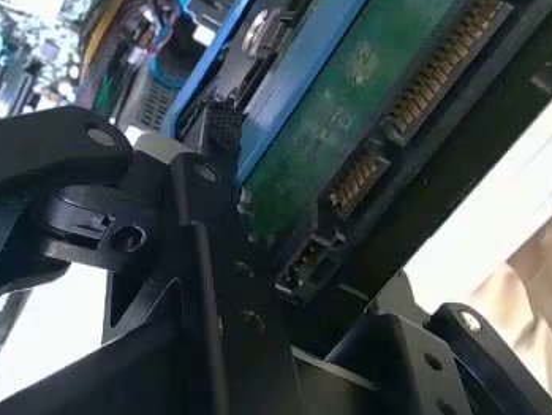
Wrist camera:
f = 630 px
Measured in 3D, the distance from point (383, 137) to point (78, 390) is 6.0 centimeters.
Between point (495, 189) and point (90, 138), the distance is 47.3 centimeters.
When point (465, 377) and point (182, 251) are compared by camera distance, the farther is point (465, 377).
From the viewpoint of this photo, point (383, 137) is 10.2 centimeters away.
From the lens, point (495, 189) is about 52.4 centimeters away.
